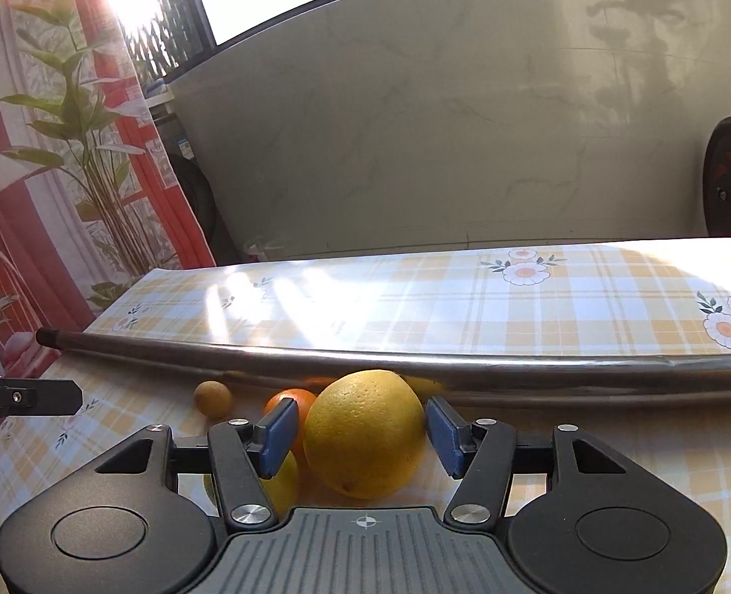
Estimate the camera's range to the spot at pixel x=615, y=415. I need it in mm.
155 mm.

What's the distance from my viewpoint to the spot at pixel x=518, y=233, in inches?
49.6 in.

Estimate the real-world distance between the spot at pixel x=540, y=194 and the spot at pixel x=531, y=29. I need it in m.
0.572 m.

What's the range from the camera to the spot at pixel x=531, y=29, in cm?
84.5 cm.

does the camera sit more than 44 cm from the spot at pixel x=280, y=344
No.

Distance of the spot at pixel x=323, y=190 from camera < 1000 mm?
No.

